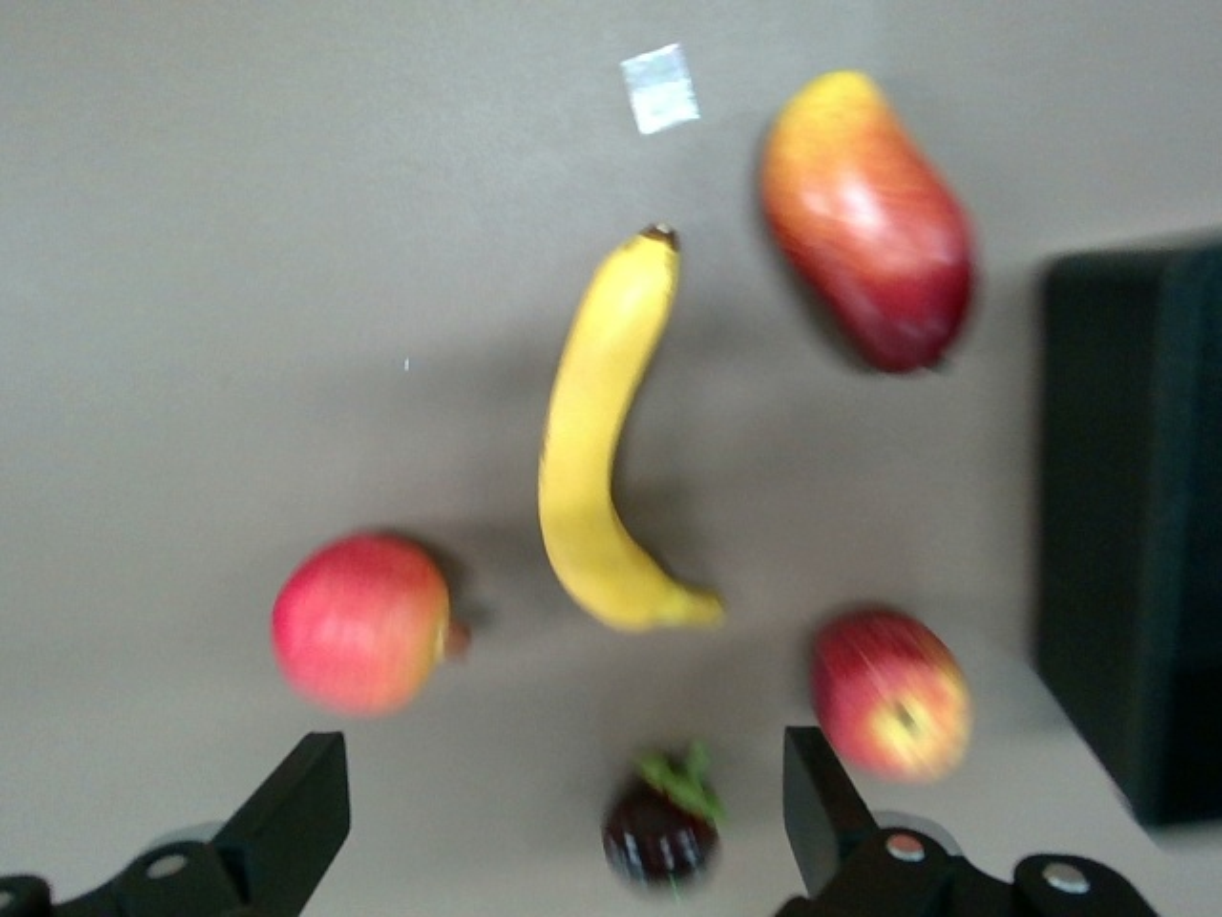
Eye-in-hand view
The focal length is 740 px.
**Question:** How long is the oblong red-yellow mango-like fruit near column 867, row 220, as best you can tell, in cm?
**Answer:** The maximum extent of the oblong red-yellow mango-like fruit near column 867, row 220 is roughly 11.1 centimeters.

